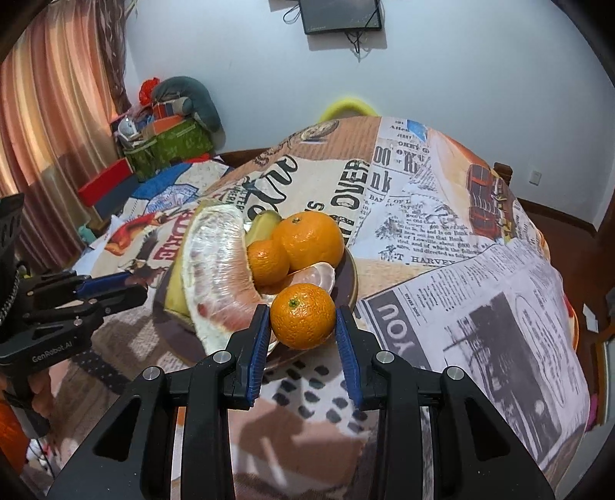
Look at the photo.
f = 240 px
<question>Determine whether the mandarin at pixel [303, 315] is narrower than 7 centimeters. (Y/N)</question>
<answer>Y</answer>
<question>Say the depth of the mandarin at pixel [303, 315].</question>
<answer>approx. 10.5 centimeters</answer>
